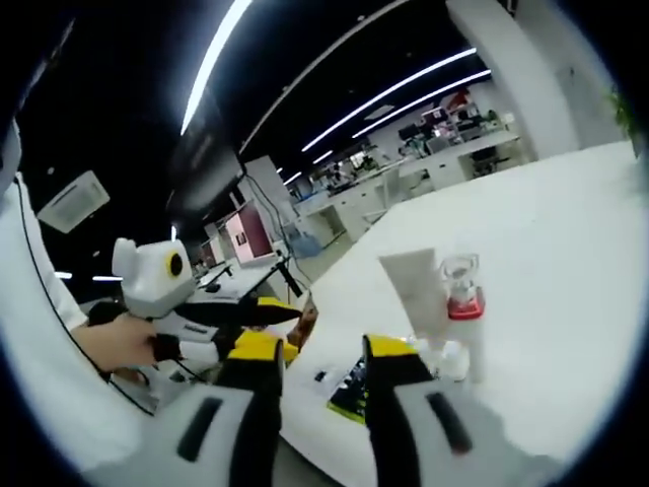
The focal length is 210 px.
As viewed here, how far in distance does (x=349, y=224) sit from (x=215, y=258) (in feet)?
6.791

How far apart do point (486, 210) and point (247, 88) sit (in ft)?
10.400

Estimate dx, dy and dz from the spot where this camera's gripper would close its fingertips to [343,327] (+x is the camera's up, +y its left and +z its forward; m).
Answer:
(-0.130, -0.034, 0.309)

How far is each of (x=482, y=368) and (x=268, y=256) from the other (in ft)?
2.377

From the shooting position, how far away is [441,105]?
3866mm

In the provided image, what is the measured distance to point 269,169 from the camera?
15.690ft

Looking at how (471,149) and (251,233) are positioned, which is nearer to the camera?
(251,233)

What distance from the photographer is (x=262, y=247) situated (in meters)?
0.776

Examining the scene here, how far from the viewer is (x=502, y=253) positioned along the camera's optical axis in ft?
1.080

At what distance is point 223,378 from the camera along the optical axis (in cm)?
6.5

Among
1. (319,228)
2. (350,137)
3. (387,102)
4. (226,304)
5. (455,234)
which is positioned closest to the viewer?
(226,304)

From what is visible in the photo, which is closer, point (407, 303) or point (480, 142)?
point (407, 303)

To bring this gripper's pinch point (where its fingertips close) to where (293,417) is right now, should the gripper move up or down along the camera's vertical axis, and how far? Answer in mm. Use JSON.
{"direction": "down", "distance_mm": 227}

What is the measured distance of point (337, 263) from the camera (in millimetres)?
824

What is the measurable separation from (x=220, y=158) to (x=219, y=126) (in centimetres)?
10.6

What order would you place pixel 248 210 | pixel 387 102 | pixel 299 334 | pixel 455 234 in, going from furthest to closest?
pixel 387 102, pixel 248 210, pixel 455 234, pixel 299 334

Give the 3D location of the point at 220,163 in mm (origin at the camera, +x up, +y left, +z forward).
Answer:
(249, 324, 588)

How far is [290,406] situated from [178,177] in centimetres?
105.7

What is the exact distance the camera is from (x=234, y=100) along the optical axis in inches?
95.43

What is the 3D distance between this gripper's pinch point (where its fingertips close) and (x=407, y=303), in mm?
110

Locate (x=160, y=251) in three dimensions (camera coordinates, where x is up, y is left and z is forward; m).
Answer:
(-0.008, 0.151, 0.157)

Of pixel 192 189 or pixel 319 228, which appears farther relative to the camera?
pixel 319 228

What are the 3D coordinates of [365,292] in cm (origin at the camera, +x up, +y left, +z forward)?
(-12.8, -10.9, 52.2)

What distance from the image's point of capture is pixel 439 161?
1.944 metres

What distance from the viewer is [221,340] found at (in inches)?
5.54

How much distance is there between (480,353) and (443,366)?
6.1 cm

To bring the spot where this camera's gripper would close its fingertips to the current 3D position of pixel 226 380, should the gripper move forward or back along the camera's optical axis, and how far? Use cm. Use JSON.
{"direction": "back", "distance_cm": 6.4}
